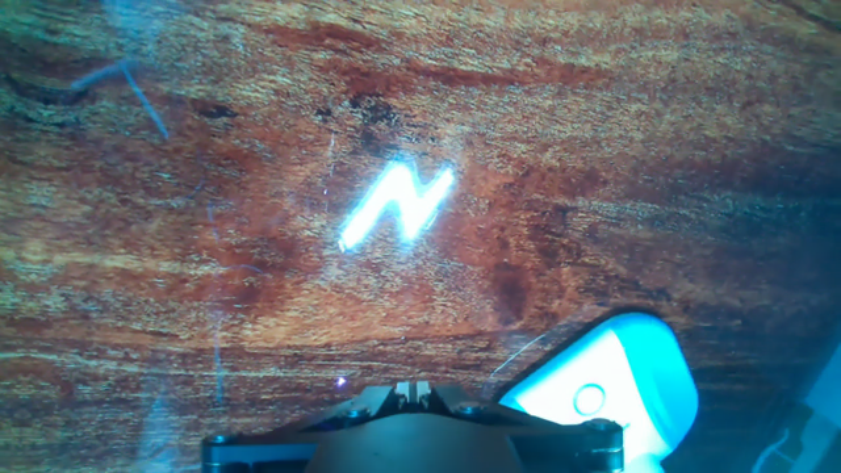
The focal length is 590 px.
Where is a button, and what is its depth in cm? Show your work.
Position in the image: (588, 400)
Opposite edges: (581, 414), (596, 385)
Apparent size = sqrt((596 - 581)^2 + (414 - 385)^2) = 33 px
Actual size: about 2.4 cm
Depth = focal length * actual size / apparent size = 590 * 2.4 / 33 = 42.9 cm
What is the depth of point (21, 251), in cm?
30.0
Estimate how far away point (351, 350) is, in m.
0.388
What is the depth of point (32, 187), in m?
0.291
